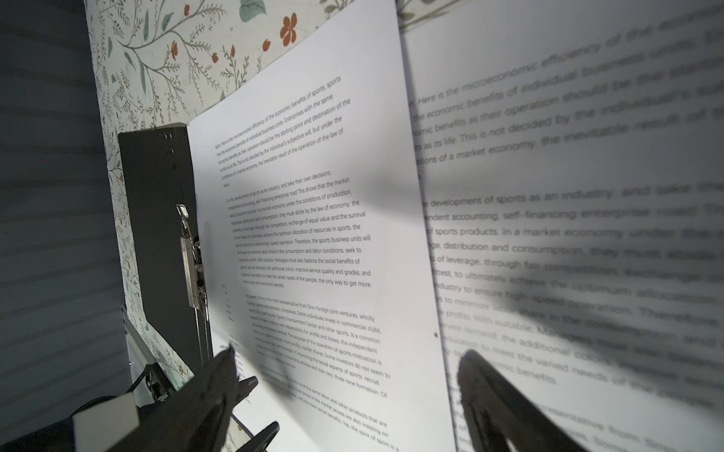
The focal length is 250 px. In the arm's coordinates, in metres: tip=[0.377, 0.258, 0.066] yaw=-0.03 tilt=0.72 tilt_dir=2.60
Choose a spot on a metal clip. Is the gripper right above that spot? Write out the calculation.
Metal clip: pixel (191, 266)
Going straight down, the gripper lands at: (406, 308)
Error right in the picture ≈ -0.220 m
Error up in the picture ≈ -0.015 m, after correcting for the viewing angle (in raw pixels, the point is above the landing spot)
Picture right, in the arm's axes = (cos(yaw), sin(yaw)) = (cos(-0.03), sin(-0.03)) = (1.000, -0.030)
Picture up, in the arm's axes = (-sin(yaw), cos(yaw)) = (0.030, 1.000)
Move = error right × picture right + error up × picture up = -0.220 × (1.000, -0.030) + (-0.015) × (0.030, 1.000) = (-0.220, -0.008) m
New position = tip + move = (0.377, 0.258) + (-0.220, -0.008) = (0.157, 0.250) m
Distance to move = √((-0.220)² + (-0.008)²) = 0.220 m
Lined up (within 0.02 m)? 0.220 ≥ 0.02, so no
